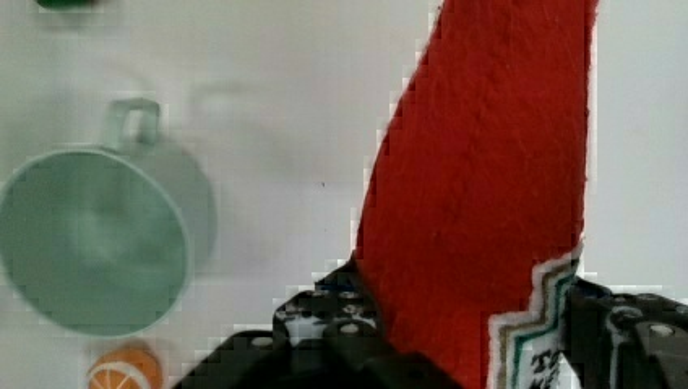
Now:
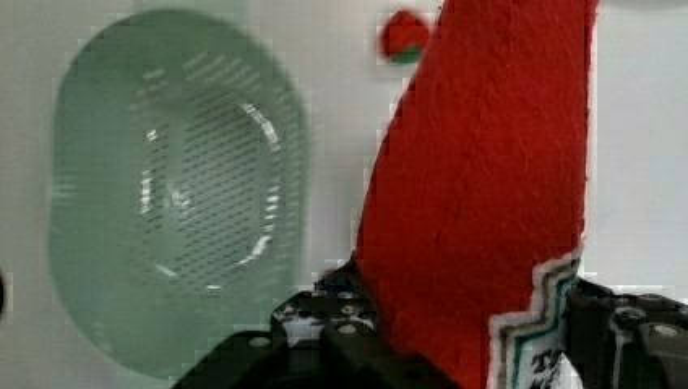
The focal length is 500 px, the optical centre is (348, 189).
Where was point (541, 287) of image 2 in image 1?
moved
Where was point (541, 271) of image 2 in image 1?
moved
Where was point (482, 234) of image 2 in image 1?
moved
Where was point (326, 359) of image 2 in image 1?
on the gripper
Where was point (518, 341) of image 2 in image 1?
moved
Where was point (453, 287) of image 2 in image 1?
moved
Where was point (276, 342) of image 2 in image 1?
on the gripper
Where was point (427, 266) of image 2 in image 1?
moved
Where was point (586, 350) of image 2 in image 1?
on the gripper
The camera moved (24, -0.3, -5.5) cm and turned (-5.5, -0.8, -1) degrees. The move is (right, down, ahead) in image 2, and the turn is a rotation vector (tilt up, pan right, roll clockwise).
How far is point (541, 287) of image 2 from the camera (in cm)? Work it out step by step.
In image 1: it moved, so can't triangulate
Estimated depth ≈ 12.9 cm
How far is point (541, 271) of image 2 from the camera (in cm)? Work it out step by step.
In image 1: it moved, so can't triangulate
Estimated depth ≈ 12.9 cm
